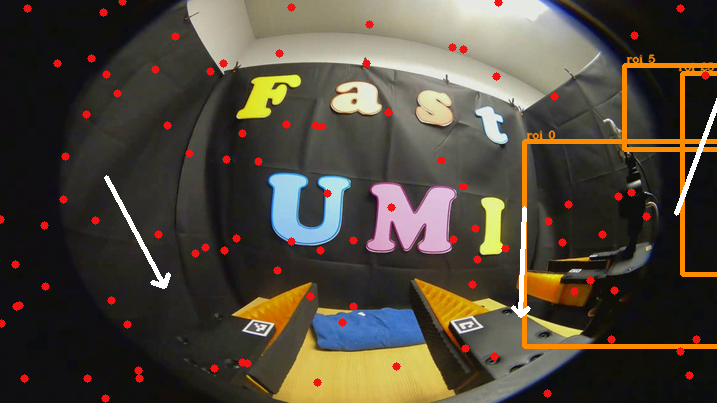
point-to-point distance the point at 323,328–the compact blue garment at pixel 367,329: 15.2 cm
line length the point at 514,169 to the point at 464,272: 67.8 cm
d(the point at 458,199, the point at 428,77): 86.0 cm
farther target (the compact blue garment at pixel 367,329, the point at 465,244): the point at 465,244
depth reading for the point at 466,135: 86.6 cm
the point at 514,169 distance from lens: 84.1 cm
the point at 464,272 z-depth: 75.7 cm
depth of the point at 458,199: 80.1 cm
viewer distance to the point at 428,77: 95.8 cm
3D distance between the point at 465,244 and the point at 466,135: 60.2 cm
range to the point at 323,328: 50.8 cm
